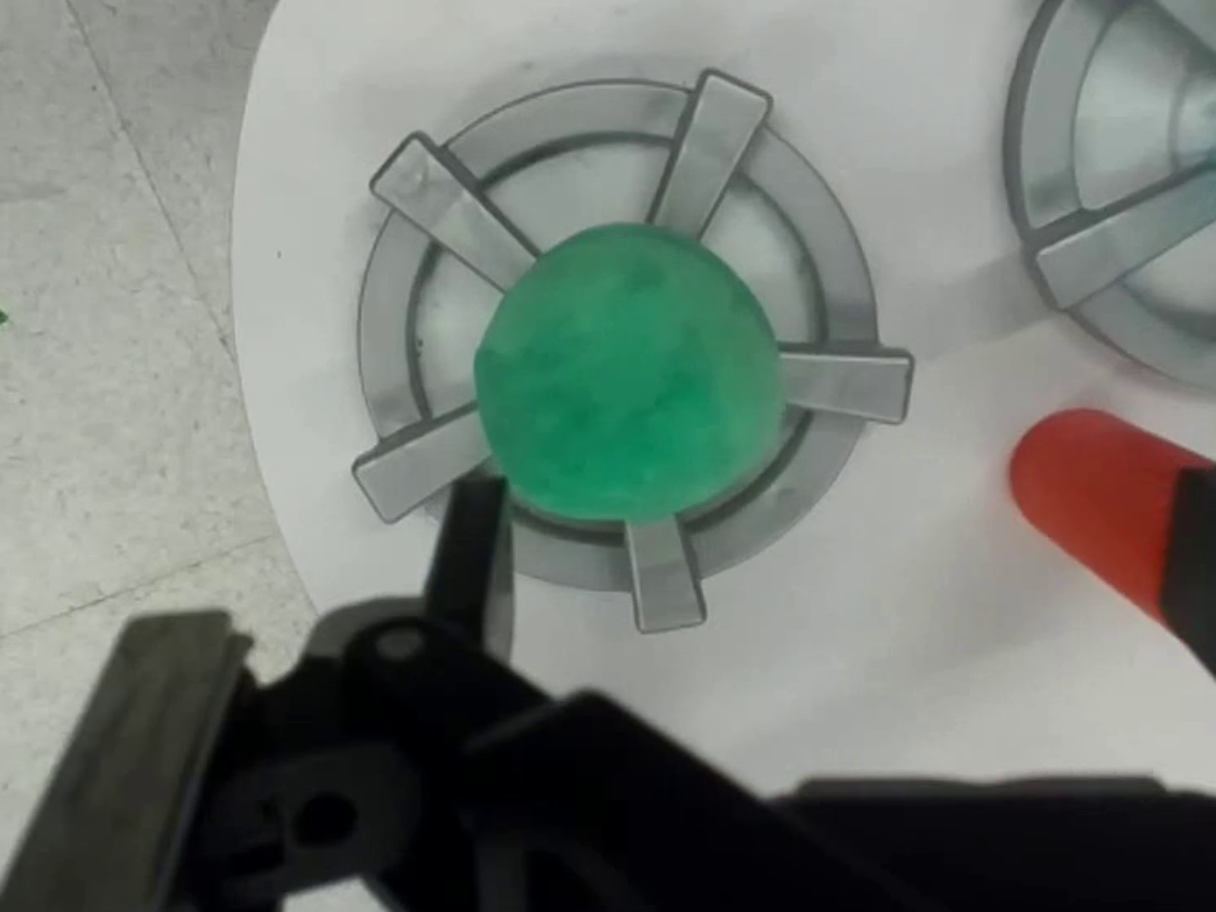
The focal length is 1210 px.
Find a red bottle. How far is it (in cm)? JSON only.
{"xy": [1093, 505], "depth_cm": 26.4}
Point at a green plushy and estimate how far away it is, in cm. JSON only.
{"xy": [630, 370], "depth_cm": 26.9}
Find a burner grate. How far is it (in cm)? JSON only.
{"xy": [848, 380], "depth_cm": 28.6}
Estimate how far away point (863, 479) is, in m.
0.312
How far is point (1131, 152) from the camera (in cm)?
28.5
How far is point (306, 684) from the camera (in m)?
0.115
